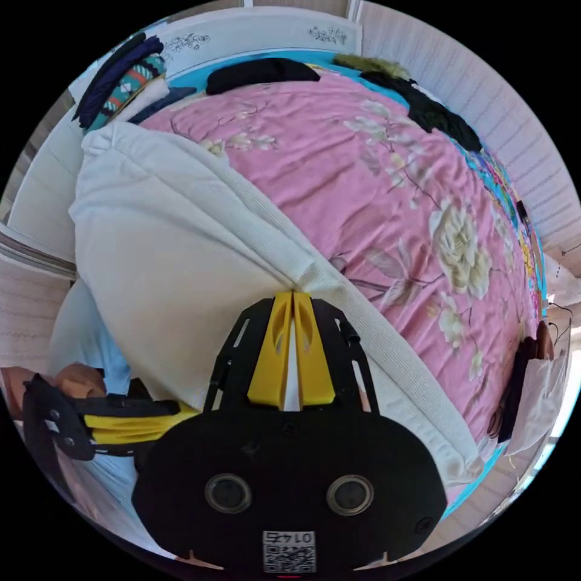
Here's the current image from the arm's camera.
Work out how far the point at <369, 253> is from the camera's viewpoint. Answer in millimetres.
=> Maybe 164 mm.
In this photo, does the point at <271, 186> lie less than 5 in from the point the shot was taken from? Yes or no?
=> no
